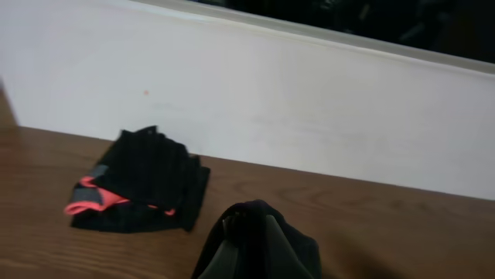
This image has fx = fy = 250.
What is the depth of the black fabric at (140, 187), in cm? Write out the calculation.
True size ≈ 19.9 cm
Edges: (104, 172), (198, 213)
Size in pixels = √((198 - 104)² + (213 - 172)²) = 103 px
Distance from the camera = focal length · true size / size in pixels = 250 · 19.9 / 103 = 48.3 cm
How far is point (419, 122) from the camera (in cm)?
63.9
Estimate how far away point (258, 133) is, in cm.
67.1
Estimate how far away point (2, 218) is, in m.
0.470
